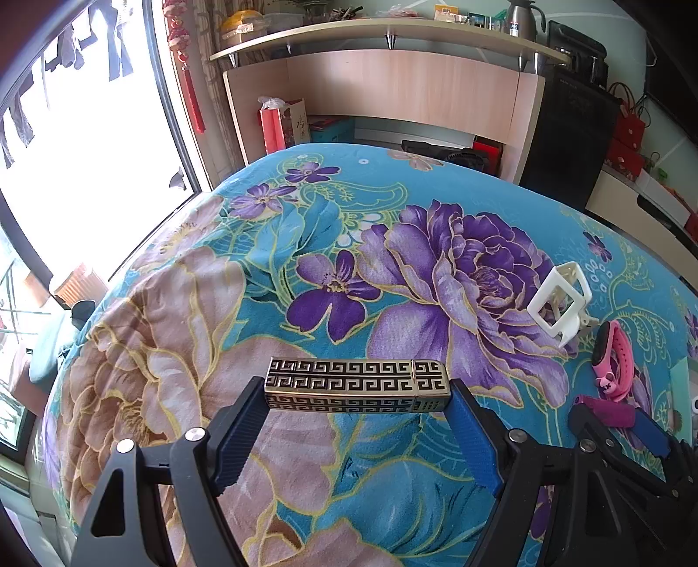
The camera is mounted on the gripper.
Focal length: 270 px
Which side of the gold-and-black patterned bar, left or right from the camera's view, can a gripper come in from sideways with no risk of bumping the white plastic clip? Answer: left
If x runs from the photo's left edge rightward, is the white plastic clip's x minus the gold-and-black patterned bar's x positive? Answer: yes
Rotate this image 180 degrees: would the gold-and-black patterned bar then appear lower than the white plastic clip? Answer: no
